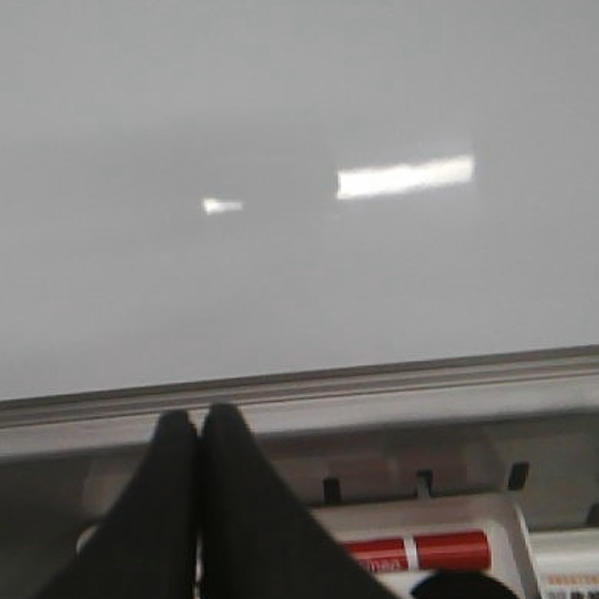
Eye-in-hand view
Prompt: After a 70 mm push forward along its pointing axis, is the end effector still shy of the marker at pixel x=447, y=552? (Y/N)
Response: Y

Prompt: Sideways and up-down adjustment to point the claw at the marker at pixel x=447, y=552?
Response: 110 mm to the right; 167 mm down

